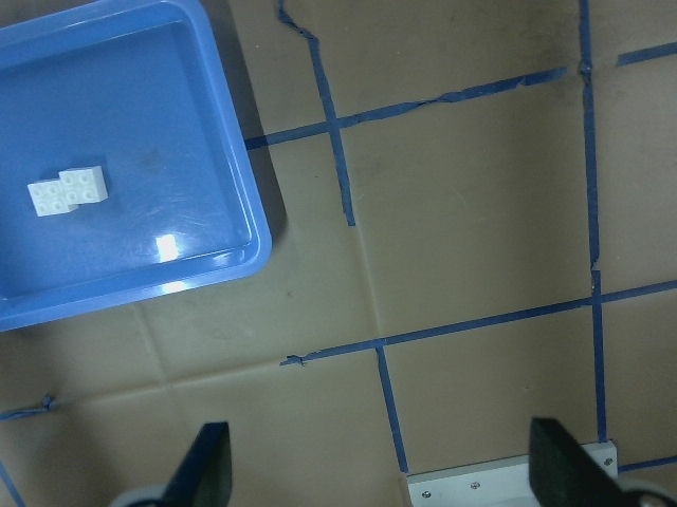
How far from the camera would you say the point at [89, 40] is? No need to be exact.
It's roughly 43 cm from the lens.
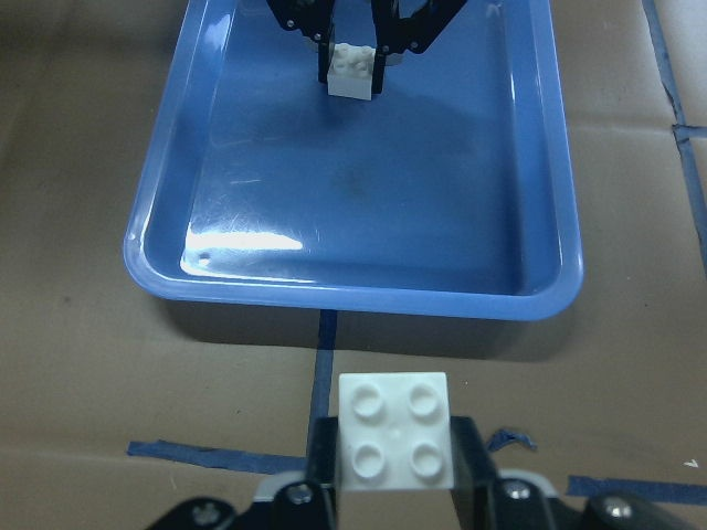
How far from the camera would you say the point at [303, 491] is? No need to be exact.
It's roughly 11 cm from the lens.
